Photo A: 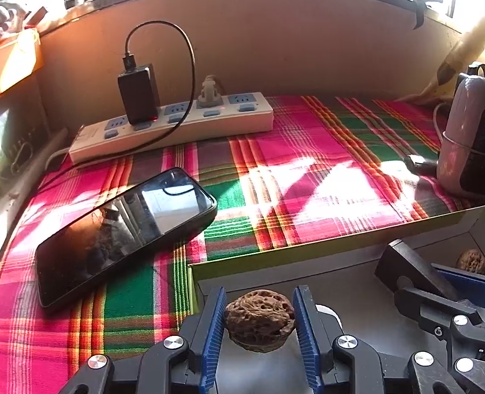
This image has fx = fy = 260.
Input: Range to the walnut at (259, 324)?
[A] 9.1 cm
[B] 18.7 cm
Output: A
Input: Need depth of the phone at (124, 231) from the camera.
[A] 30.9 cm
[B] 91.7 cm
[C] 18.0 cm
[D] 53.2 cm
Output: C
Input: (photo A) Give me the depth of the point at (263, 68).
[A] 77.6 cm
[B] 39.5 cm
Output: B
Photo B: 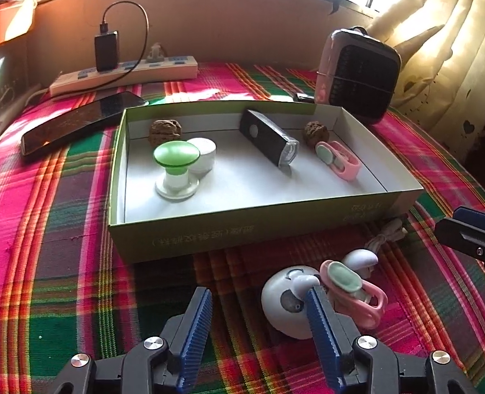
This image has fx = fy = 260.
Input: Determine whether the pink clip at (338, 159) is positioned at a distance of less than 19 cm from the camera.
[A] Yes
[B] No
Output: B
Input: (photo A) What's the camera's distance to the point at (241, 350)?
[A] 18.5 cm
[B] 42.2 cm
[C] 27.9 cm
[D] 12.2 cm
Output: D
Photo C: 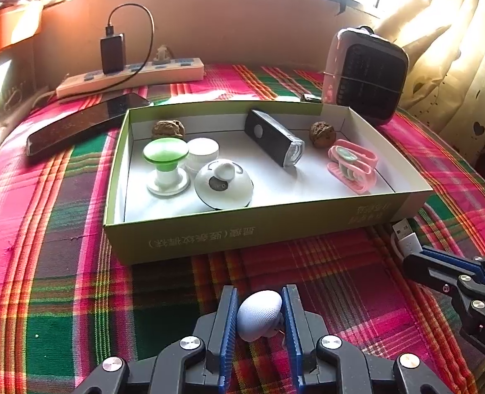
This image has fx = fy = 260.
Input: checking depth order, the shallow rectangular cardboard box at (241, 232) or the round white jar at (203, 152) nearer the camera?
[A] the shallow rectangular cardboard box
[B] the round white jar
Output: A
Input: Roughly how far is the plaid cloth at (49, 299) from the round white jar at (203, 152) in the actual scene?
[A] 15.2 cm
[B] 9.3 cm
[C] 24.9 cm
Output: A
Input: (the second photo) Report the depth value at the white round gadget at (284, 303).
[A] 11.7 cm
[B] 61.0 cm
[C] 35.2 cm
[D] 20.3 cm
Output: A
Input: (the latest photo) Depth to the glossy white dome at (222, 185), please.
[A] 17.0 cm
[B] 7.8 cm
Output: A
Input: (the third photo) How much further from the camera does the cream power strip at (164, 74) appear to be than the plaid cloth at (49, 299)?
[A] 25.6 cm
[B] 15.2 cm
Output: A
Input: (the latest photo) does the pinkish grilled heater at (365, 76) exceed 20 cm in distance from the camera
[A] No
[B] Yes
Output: B
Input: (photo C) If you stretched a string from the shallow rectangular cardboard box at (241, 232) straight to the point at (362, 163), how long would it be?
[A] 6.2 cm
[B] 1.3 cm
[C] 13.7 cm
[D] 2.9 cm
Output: C
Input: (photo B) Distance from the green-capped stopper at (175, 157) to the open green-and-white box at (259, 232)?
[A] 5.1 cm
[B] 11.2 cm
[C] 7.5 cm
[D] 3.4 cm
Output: C
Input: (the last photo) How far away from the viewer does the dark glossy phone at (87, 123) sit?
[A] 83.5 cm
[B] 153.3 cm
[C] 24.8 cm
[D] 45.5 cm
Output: C
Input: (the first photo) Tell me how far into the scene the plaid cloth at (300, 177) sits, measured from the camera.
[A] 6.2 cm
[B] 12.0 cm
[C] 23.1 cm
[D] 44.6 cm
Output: C
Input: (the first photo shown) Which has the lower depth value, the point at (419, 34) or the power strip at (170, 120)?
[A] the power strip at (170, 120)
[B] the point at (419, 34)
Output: A
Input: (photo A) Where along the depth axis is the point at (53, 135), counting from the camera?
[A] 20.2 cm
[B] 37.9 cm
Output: B
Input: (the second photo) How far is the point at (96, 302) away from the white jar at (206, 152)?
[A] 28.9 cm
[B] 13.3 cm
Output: B
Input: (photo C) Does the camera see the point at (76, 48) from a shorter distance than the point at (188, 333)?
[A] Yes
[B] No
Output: B
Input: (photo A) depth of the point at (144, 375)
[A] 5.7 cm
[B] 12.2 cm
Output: A
